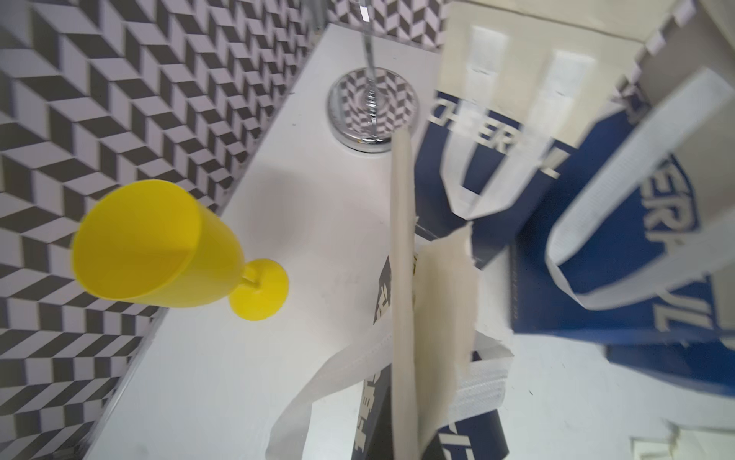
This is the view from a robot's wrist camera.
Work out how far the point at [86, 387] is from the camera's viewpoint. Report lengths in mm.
287
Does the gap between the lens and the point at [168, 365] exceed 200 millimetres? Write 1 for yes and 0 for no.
1
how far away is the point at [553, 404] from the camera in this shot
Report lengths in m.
0.303
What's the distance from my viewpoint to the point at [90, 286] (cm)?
16.2
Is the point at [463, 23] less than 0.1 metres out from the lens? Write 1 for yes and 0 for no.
0
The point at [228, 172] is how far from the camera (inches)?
14.9
